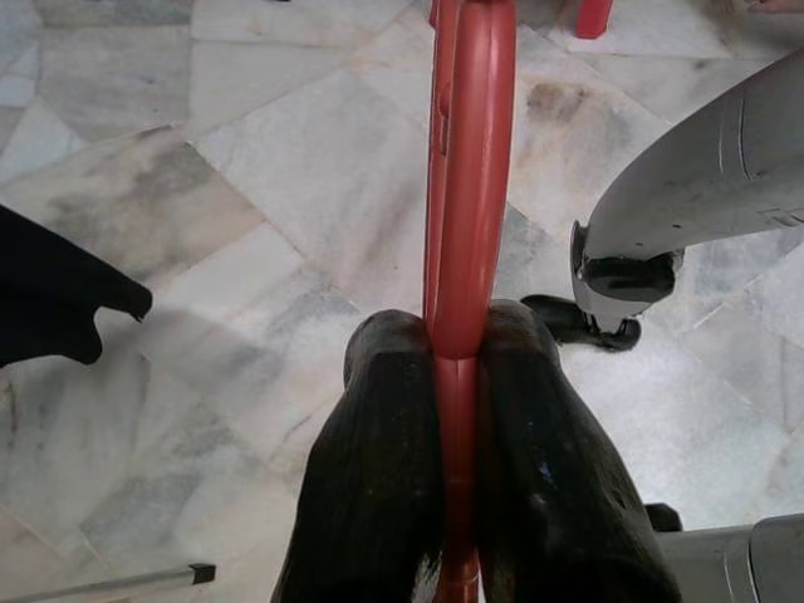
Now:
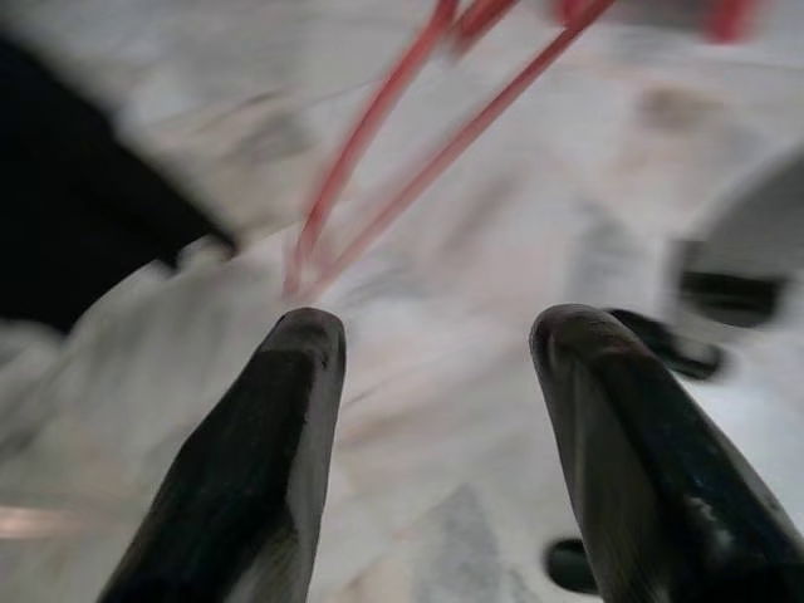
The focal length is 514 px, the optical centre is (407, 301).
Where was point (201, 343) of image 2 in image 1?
[123, 395]
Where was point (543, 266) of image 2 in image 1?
hidden
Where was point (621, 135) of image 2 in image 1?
[516, 130]
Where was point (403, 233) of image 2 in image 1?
[321, 251]
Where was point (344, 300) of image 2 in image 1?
[270, 329]
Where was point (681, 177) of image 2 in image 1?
[576, 164]
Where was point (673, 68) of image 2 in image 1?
[554, 63]
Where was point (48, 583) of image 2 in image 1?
out of view
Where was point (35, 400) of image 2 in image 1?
out of view
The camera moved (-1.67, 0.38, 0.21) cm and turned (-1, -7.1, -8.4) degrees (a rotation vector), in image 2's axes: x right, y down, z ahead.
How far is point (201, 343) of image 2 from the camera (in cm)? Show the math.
In image 1: (123, 395)
Lens distortion: small
Without the rotation = (123, 395) rotated by (1, 7.1, 8.4) degrees = (192, 345)
Shift in x = 192 − 201 = -9 px, too small to triangulate
Estimated depth ≈ 88.0 cm
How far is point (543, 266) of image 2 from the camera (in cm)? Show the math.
In image 1: hidden, so can't triangulate
Estimated depth ≈ 84.8 cm
